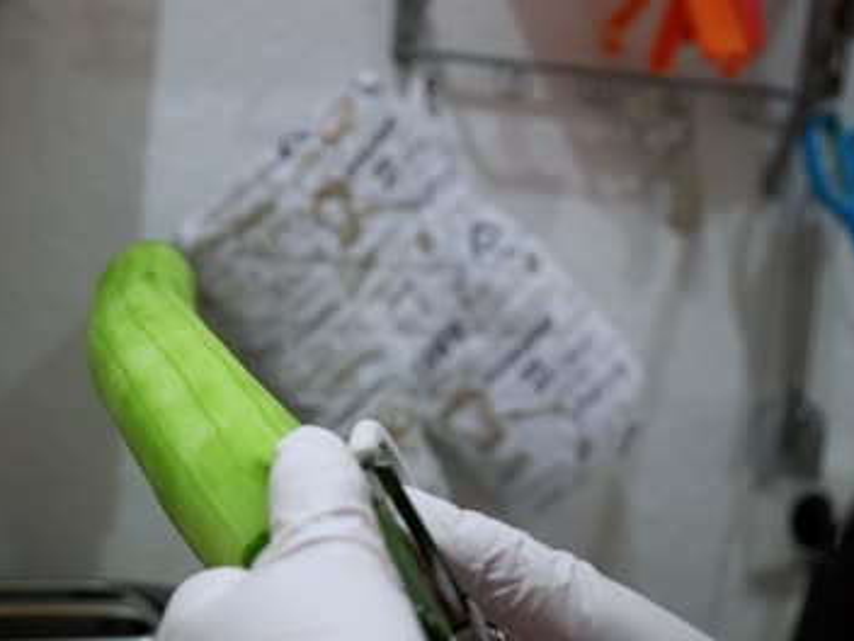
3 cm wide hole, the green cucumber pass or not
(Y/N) N
